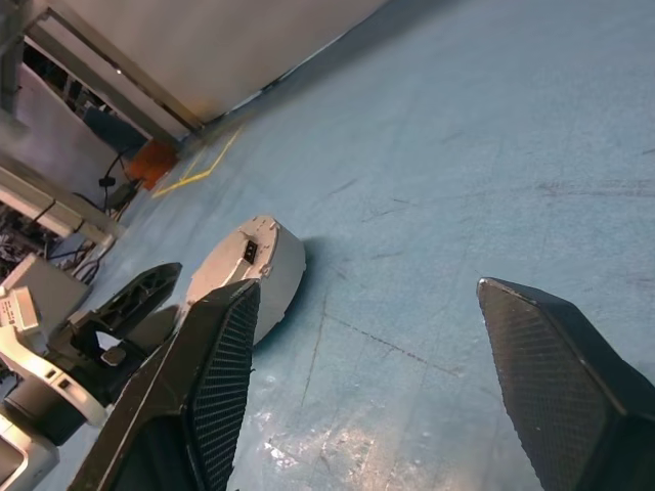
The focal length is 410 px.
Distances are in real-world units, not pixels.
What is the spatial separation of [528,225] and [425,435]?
0.095m

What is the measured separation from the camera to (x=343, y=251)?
25.8 centimetres

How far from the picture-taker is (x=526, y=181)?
18.3 centimetres

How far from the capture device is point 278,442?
7.90 inches

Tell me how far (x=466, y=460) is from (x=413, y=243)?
0.354 ft

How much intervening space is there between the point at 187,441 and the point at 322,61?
1.853 feet

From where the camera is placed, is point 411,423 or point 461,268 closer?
point 411,423

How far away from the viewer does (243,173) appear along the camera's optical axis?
0.518 m

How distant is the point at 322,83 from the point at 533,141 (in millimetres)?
350

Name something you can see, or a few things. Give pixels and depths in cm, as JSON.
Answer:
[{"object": "disc", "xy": [254, 268], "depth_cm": 24.6}]

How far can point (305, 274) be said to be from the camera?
0.272m

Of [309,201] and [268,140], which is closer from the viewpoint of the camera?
[309,201]

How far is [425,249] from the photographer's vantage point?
8.08 inches

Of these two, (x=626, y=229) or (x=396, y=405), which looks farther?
(x=396, y=405)

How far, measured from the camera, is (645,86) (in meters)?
0.169

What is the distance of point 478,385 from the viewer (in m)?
0.145

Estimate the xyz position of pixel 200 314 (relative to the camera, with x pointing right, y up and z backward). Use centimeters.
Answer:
(-2.4, -1.3, -8.0)

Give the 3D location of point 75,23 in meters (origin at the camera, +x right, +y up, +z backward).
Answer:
(-0.513, 0.470, -0.838)
